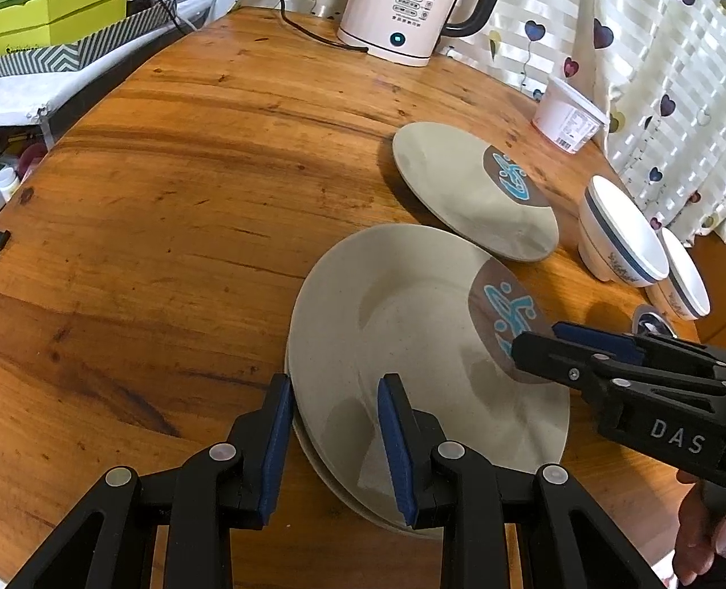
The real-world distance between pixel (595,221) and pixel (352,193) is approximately 19.8 cm.
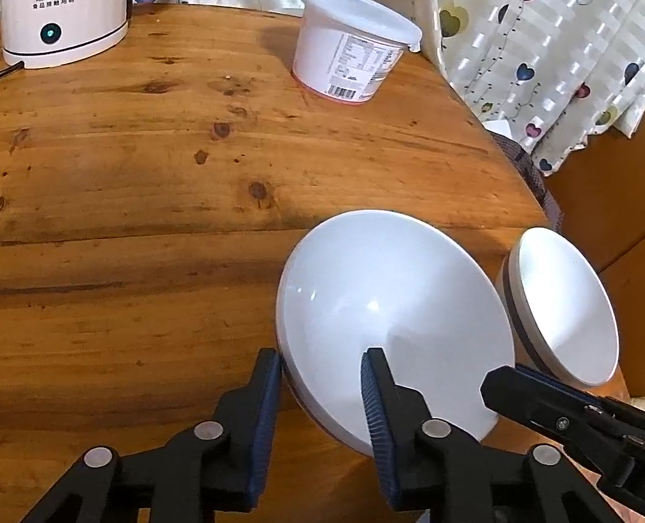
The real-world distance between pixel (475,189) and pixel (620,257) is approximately 74.5 cm.
